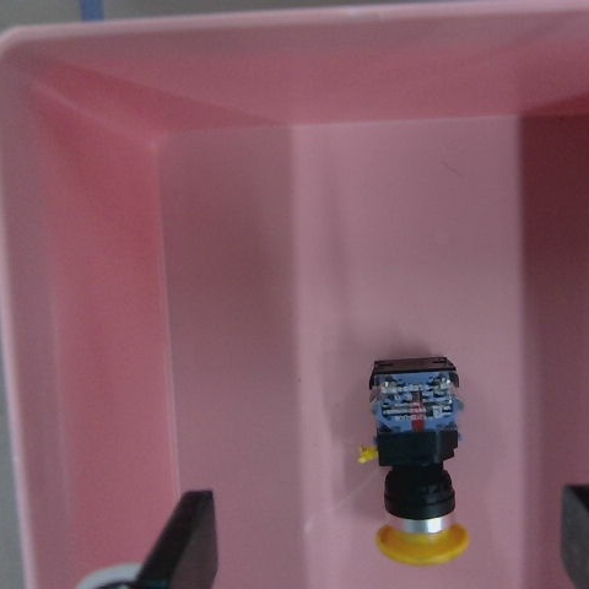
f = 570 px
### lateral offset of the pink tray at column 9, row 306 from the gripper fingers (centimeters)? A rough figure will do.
left: 10

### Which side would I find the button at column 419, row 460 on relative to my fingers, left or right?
right

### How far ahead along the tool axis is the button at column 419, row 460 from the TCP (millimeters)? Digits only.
54

